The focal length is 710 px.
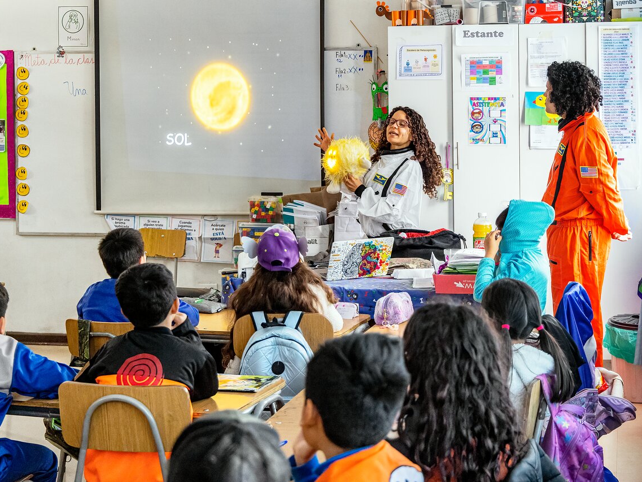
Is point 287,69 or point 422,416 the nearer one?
point 422,416

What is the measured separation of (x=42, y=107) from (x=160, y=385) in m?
4.38

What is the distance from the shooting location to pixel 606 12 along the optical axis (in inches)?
183

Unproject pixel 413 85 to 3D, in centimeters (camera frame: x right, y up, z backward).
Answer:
(60, 101, -463)

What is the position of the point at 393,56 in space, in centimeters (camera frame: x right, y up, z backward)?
(47, 120, -463)

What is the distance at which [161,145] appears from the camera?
5.36 meters

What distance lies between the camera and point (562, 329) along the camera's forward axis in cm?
223

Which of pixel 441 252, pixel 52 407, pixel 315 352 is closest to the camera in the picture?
pixel 315 352

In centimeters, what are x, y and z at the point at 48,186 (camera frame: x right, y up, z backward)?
(-212, 43, -553)

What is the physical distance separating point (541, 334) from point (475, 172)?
109 inches

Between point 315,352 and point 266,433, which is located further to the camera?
point 315,352

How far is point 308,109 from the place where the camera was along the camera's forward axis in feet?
16.9

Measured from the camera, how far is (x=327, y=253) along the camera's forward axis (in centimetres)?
404

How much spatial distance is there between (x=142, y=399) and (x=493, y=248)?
4.98 ft

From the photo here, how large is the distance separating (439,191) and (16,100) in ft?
11.0

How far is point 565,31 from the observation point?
177 inches

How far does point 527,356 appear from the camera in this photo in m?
1.79

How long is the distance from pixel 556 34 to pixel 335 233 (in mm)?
1927

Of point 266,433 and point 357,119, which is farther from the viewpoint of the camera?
point 357,119

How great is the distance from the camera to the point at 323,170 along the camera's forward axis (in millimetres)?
5156

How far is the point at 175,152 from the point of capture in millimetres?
5361

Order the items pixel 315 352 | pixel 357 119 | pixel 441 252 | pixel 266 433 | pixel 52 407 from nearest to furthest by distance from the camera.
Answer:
pixel 266 433
pixel 315 352
pixel 52 407
pixel 441 252
pixel 357 119

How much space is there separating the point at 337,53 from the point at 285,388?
3344 millimetres
